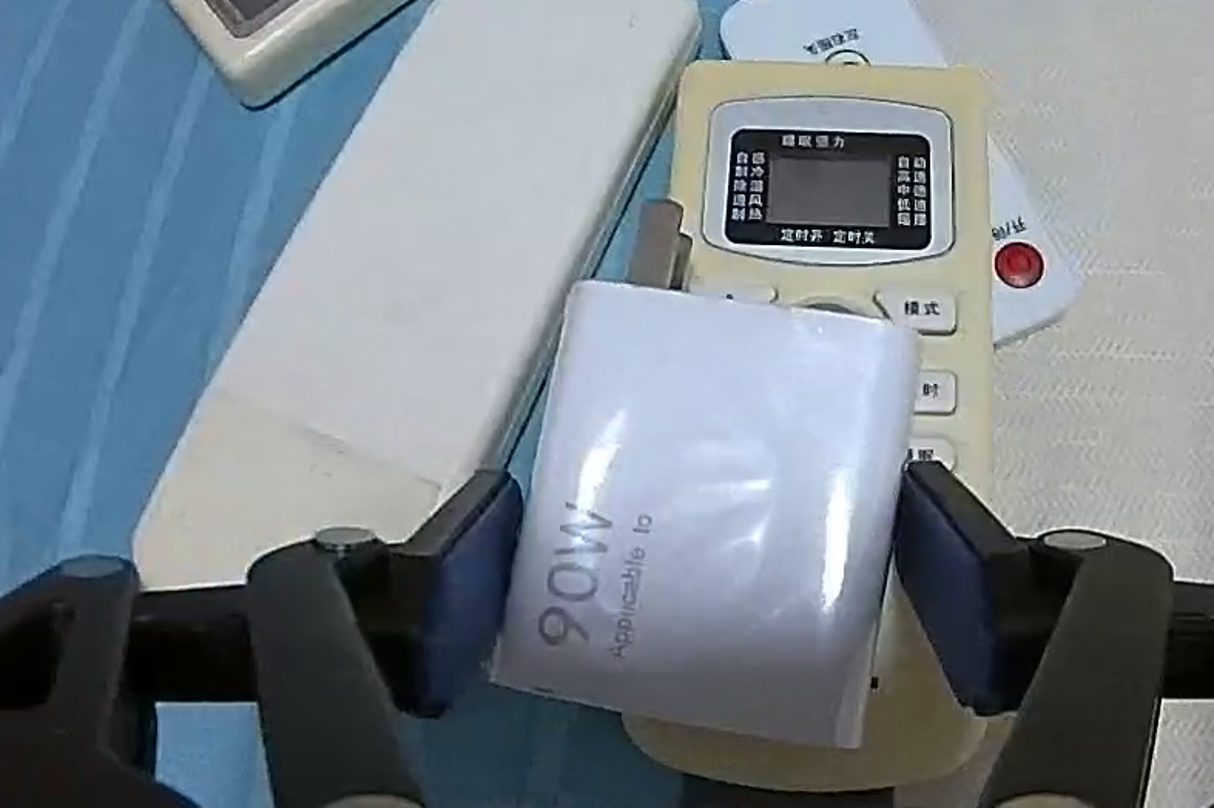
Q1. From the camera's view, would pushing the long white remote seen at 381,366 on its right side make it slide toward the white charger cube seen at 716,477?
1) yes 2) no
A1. 2

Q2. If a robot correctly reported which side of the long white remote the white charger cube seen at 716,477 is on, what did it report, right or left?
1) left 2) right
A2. 2

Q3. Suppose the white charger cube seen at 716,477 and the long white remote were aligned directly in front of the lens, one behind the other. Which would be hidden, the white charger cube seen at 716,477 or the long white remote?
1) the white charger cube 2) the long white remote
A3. 2

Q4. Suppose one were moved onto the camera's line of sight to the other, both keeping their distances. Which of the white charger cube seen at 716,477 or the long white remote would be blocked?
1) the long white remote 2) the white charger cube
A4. 1

